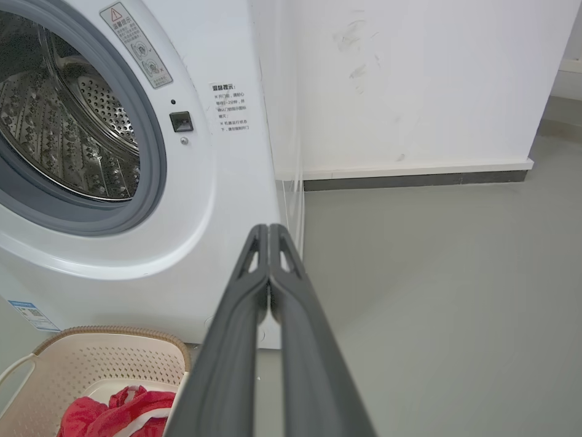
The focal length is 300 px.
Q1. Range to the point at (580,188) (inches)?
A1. around 35.9 in

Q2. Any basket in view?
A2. yes

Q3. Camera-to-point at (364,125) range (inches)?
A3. around 35.6 in

